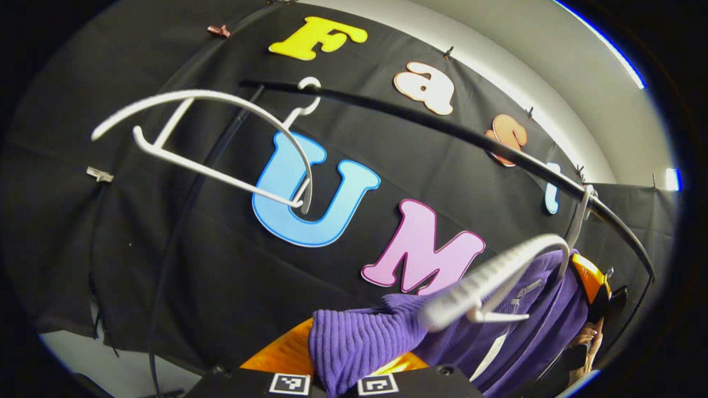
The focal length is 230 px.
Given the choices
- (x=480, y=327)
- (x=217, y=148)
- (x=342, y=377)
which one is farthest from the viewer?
(x=217, y=148)

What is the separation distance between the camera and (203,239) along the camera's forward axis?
0.550 meters

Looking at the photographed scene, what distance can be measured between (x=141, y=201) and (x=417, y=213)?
932mm

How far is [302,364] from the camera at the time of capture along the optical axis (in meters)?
0.073

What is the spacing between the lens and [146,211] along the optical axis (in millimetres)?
545

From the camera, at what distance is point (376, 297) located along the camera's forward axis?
1.977 ft

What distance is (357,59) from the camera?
0.671 meters

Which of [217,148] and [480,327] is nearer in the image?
[480,327]

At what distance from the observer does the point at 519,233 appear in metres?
0.707

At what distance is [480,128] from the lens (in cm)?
72.2

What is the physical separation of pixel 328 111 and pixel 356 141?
0.137 meters

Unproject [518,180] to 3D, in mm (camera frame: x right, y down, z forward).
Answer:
(648, -90, 725)

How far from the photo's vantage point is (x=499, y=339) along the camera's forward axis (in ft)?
0.490

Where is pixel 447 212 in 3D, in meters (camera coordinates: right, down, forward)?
(0.291, 0.043, 0.664)

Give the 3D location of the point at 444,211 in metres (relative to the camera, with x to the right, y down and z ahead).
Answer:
(0.278, 0.041, 0.662)

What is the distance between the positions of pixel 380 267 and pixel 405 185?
10.94 inches

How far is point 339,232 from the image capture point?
60.8 cm

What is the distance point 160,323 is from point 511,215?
139.3cm

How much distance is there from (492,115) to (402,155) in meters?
0.485

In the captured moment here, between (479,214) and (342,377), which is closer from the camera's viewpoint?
(342,377)

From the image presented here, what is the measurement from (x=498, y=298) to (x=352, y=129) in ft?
1.988

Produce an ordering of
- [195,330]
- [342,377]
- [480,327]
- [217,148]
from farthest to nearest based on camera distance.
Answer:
1. [195,330]
2. [217,148]
3. [480,327]
4. [342,377]
